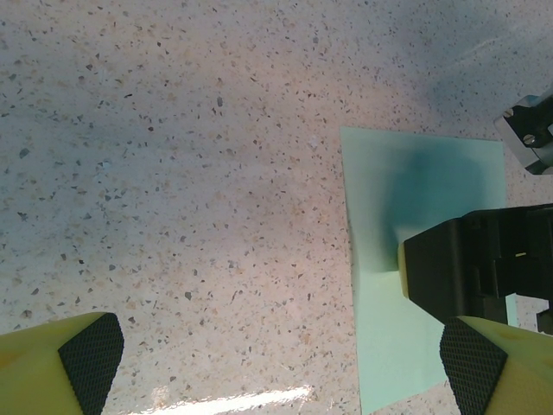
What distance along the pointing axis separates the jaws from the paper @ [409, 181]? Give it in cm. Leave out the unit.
16.9
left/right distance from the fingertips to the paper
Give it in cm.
right 9.6
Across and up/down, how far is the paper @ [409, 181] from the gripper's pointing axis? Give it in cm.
right 9.6 / down 2.6
